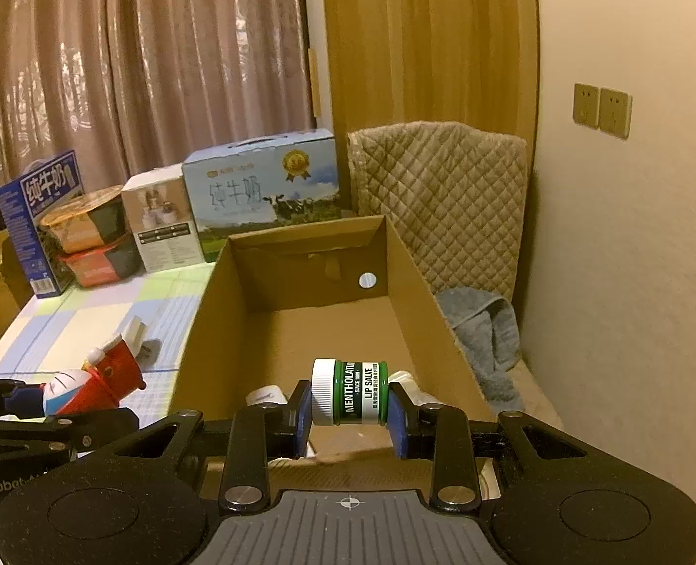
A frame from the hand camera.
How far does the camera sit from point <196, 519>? 4.6 centimeters
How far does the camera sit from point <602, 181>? 58.1 centimeters
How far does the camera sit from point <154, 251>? 63.8 centimeters
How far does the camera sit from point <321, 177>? 62.9 centimeters
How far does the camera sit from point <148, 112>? 129.6 centimeters
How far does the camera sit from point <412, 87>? 69.2 centimeters
